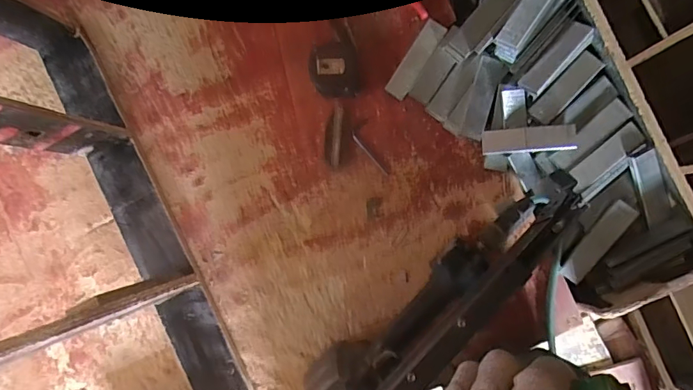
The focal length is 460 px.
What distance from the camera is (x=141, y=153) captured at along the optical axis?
612 mm

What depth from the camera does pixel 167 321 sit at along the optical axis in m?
0.600

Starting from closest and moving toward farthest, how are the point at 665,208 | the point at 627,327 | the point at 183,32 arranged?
the point at 665,208 → the point at 183,32 → the point at 627,327

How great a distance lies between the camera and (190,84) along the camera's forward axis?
602mm

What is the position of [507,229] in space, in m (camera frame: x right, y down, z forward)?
(0.185, 0.039, 0.525)

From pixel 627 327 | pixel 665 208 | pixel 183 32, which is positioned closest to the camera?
pixel 665 208

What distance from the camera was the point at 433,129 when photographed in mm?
564

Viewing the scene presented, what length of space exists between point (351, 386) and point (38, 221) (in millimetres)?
499

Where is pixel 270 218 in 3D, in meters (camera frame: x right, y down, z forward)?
(-0.099, 0.031, 0.593)

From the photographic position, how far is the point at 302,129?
585mm

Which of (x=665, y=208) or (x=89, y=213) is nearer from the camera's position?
(x=665, y=208)

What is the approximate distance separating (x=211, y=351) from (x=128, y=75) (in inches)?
15.07

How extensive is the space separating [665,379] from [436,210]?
2.900 ft

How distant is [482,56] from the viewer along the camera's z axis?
0.546 meters

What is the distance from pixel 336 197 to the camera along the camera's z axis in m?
0.582

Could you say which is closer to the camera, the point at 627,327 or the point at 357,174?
the point at 357,174

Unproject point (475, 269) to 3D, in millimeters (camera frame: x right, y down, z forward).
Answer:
(132, 76, 471)

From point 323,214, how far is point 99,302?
266 millimetres

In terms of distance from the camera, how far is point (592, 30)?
1.699 feet

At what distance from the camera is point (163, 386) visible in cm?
62.0

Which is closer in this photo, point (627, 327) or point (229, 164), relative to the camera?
point (229, 164)

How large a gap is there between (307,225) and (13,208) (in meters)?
0.419

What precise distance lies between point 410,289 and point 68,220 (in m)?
0.474
